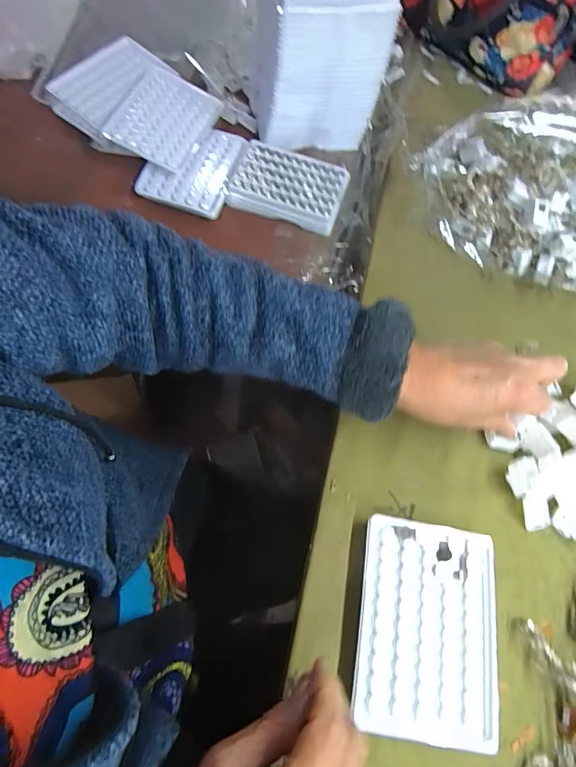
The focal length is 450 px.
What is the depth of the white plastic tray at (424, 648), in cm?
30.8
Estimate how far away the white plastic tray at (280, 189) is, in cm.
52.2
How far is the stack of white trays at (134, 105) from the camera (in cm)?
53.2
